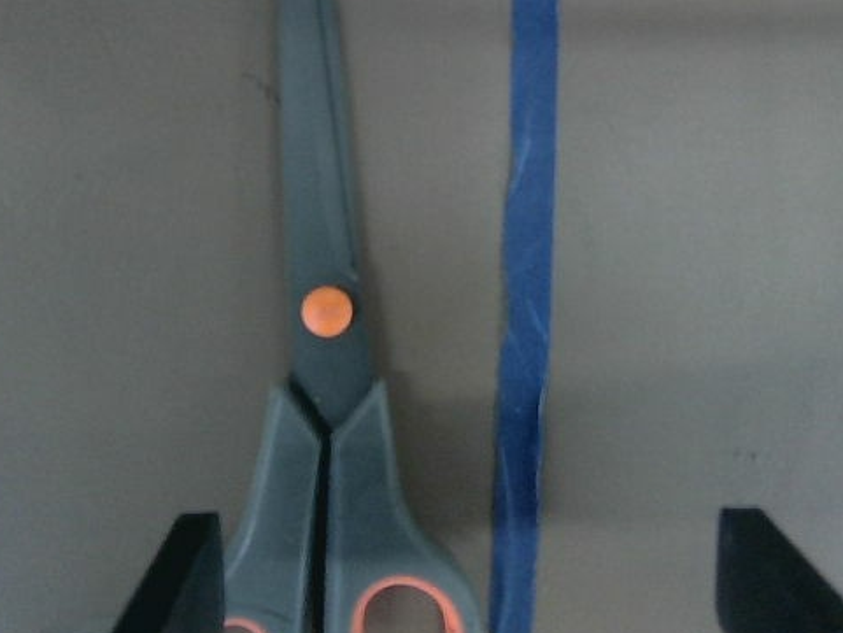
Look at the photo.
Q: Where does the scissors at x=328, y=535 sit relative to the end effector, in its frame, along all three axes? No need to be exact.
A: 3 centimetres to the left, 0 centimetres down, 0 centimetres forward
